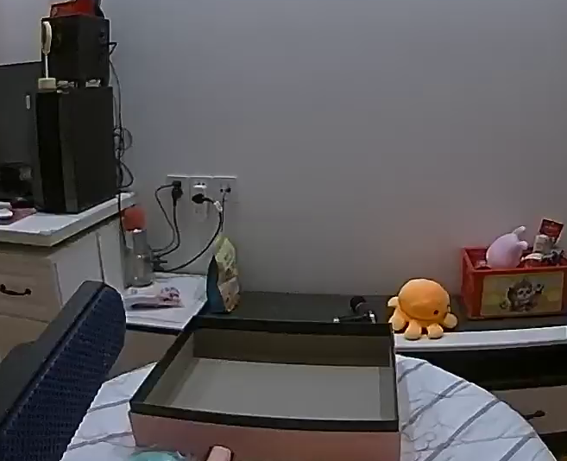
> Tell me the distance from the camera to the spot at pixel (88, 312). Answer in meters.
0.10 m
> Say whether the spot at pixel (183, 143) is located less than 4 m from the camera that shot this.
yes
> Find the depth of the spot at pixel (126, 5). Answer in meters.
1.64 m
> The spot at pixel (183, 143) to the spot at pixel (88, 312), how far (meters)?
1.67 m
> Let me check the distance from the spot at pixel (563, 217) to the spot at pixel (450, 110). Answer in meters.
0.53 m
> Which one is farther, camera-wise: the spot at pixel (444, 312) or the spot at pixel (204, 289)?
the spot at pixel (204, 289)
